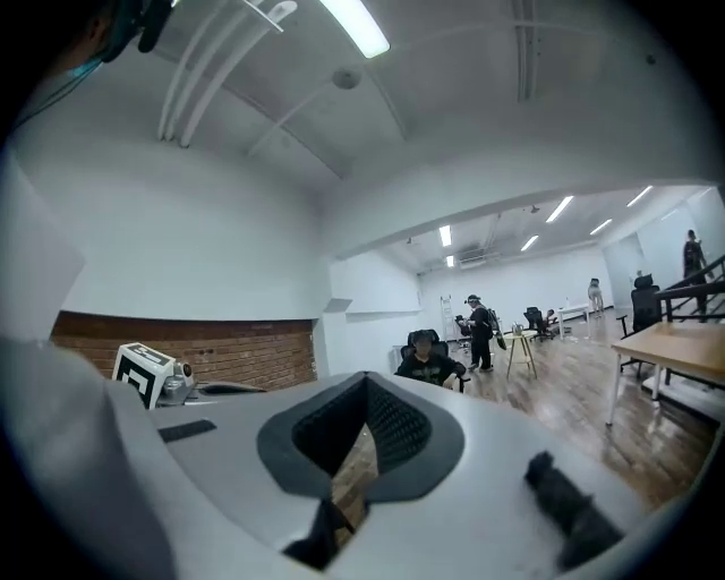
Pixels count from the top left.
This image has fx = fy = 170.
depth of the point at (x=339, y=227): 2.029 m
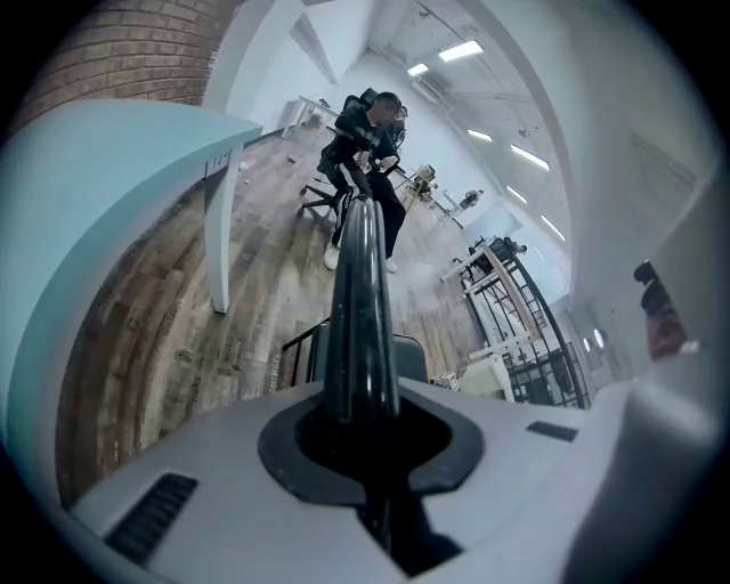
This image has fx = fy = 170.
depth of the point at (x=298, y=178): 1.655 m
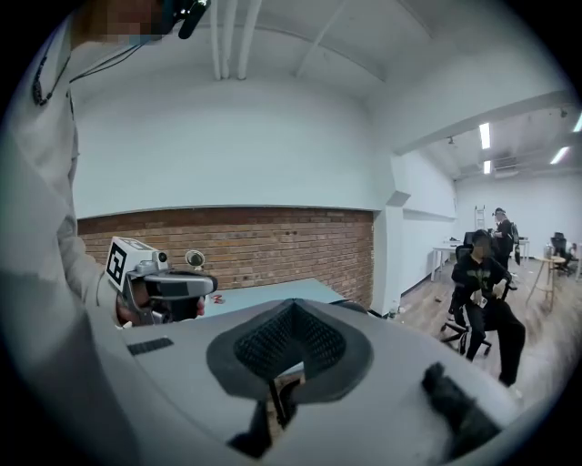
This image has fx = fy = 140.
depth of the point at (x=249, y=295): 0.966 m
